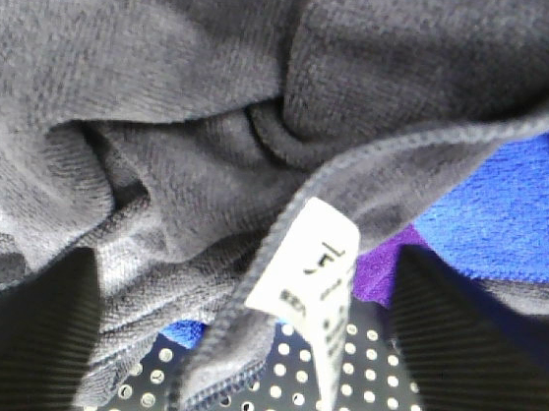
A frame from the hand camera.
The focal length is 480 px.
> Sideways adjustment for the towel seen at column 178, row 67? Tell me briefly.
Just about 14mm left.
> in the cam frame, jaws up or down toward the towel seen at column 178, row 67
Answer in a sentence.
I'd say up.
